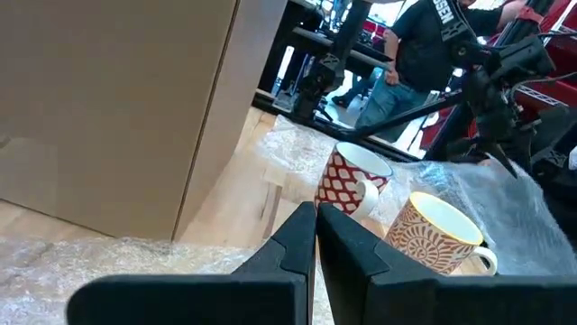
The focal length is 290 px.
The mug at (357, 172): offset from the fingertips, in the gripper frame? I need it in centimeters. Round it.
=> The fingertips will meet the mug at (357, 172) after a gripper-frame move of 7 centimeters to the right, 7 centimeters down and 23 centimeters forward.
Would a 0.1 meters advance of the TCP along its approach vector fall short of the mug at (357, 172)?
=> Yes
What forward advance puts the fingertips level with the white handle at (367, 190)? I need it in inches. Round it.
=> 9 inches from the fingertips.
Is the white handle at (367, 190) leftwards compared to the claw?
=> No
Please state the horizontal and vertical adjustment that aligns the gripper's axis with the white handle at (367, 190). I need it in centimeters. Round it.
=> The sideways and vertical offset from the gripper's axis to the white handle at (367, 190) is 8 centimeters to the right and 9 centimeters down.
